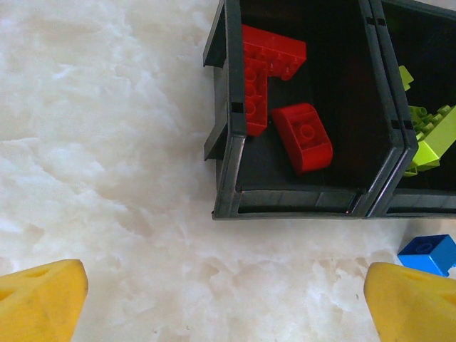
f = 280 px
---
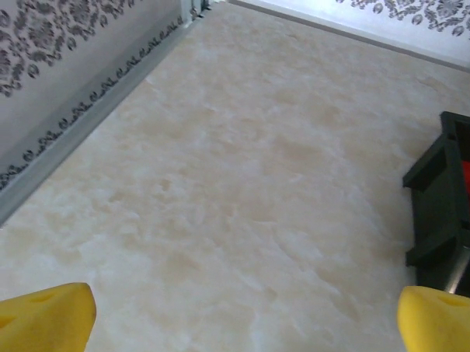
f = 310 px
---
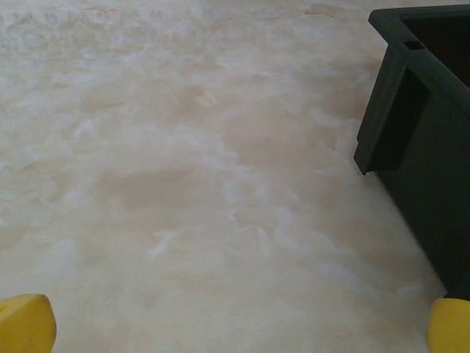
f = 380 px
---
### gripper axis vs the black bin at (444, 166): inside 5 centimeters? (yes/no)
No.

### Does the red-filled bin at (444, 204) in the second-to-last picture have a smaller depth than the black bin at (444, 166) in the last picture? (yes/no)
No.

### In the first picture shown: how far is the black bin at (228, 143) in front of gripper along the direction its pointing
8.1 centimeters.

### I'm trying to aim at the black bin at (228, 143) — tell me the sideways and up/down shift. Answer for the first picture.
0.1 centimeters to the right, 1.7 centimeters up.

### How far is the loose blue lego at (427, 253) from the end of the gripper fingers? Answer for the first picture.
21.3 centimeters.

